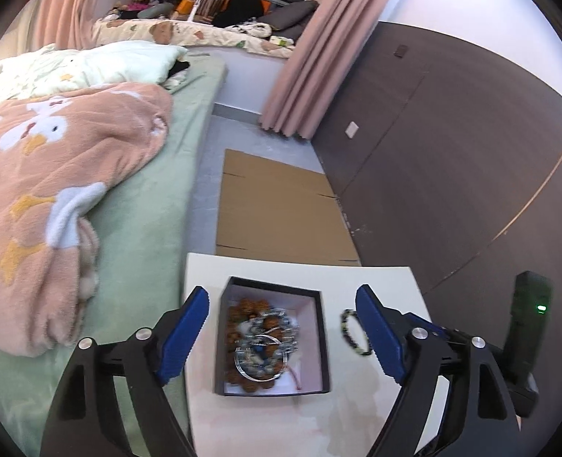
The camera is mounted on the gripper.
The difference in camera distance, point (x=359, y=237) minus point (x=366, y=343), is 833 mm.
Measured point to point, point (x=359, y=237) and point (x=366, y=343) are 887 mm apart.
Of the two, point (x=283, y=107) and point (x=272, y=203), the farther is point (x=283, y=107).
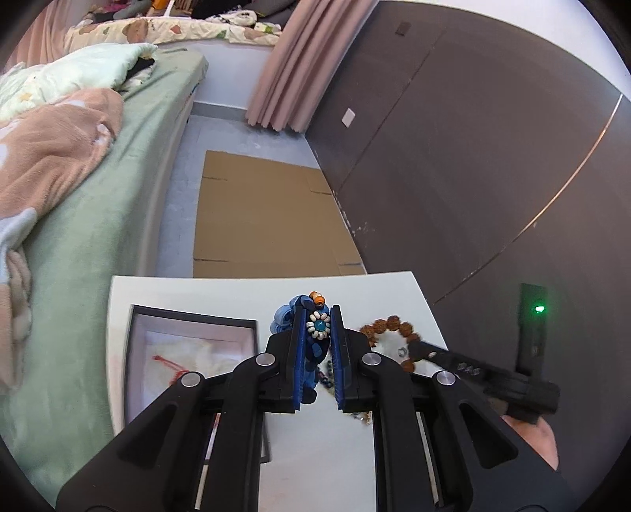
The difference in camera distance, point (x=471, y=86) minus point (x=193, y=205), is -309 mm.
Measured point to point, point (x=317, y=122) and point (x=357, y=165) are 614 mm apart.
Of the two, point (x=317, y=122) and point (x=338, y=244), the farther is point (x=317, y=122).
